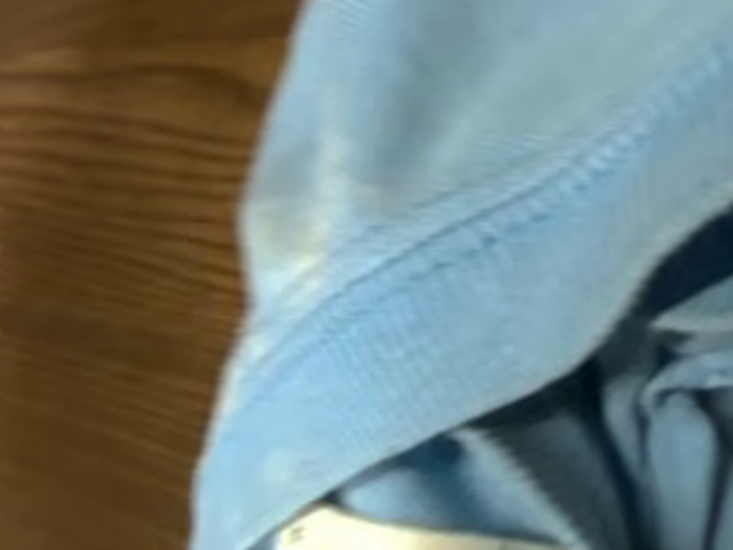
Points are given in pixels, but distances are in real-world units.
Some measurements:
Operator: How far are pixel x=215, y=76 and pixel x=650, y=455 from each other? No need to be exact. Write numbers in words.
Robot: One hundred fifty-nine millimetres
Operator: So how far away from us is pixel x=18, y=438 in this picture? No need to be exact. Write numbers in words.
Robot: Three hundred twelve millimetres
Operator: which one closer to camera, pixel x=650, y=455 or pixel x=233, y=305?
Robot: Pixel x=650, y=455
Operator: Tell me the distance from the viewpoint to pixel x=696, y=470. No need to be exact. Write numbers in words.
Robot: One hundred twelve millimetres
